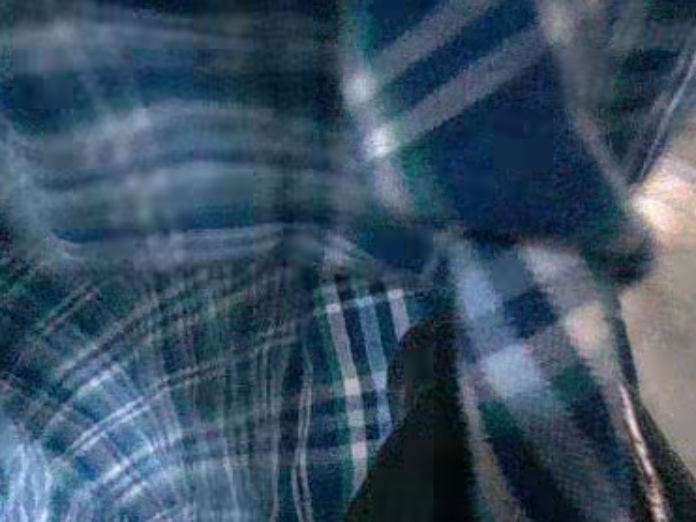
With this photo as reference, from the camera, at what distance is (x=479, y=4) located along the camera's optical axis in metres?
0.06

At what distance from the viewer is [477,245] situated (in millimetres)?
60

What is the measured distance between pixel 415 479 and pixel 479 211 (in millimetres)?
24

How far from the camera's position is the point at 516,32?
0.198 feet

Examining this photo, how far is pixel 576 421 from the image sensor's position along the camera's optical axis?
56 mm

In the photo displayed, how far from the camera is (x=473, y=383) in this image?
5.9 centimetres

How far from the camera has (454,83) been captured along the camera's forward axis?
0.06 m

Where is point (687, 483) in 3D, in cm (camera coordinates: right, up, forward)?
(3.1, -2.0, 6.5)

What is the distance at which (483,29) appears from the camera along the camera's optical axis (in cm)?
6.1

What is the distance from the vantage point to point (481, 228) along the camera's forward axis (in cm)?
6.2

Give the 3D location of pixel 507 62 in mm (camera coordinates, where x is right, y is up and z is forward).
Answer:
(13, 16, 61)

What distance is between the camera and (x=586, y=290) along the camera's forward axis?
56 mm

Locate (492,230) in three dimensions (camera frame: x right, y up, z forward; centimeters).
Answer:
(1.2, 0.2, 6.2)
